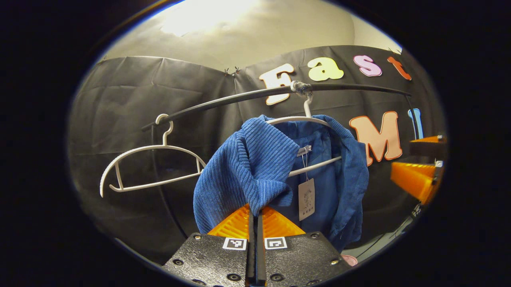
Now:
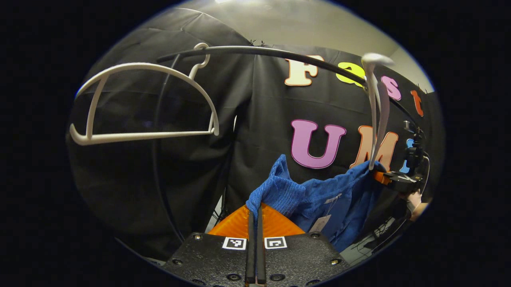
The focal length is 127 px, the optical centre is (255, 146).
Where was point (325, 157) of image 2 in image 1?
hidden
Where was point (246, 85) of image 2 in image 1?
[234, 116]
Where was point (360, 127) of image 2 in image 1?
[350, 121]
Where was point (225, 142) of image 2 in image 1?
hidden
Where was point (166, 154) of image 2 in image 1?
[180, 192]
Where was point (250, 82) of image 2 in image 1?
[238, 113]
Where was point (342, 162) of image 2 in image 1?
hidden
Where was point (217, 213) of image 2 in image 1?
hidden
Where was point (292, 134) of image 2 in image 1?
hidden
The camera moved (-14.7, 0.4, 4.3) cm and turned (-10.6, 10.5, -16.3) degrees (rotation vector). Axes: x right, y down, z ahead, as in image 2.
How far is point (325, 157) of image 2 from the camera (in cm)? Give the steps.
Same point in image 1: hidden, so can't triangulate
Depth by eye ≈ 61.3 cm
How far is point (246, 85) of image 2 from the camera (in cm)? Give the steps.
Same point in image 1: (234, 116)
Lens distortion: too large to triangulate
Depth by eye ≈ 76.6 cm
